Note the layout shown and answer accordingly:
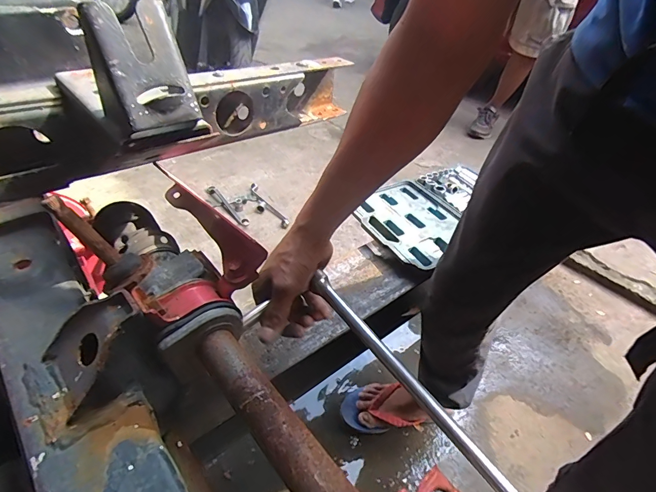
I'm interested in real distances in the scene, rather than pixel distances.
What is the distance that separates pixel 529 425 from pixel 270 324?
2.516ft

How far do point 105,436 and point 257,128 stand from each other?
417mm

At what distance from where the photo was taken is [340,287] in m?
0.621

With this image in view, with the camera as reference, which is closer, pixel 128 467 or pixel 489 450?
pixel 128 467

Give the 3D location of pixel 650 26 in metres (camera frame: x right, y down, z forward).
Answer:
(0.291, -0.198, 0.335)

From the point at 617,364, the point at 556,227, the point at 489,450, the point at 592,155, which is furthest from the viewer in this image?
the point at 617,364

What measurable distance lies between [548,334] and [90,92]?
115.8 centimetres

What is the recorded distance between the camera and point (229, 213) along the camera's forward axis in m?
1.234

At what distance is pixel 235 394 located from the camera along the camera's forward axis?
0.288m

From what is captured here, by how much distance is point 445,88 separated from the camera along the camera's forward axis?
339 mm

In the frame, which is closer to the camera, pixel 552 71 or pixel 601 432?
pixel 552 71

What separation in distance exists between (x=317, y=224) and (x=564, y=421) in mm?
842

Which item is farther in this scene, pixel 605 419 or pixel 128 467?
pixel 605 419

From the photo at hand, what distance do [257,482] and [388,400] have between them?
0.313 meters

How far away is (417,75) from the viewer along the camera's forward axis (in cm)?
32.9

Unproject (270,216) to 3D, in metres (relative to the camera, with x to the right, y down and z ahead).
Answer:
(-0.191, -0.098, 1.228)

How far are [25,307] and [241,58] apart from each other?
1332 millimetres

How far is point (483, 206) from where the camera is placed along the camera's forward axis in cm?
48.1

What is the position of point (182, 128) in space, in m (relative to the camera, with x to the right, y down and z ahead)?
(-0.122, -0.099, 0.312)

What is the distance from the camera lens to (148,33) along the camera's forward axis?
0.283m

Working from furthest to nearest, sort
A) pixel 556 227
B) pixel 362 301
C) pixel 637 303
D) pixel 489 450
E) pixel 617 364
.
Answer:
pixel 637 303 → pixel 617 364 → pixel 489 450 → pixel 362 301 → pixel 556 227

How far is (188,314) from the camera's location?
1.036 feet

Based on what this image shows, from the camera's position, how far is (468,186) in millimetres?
849
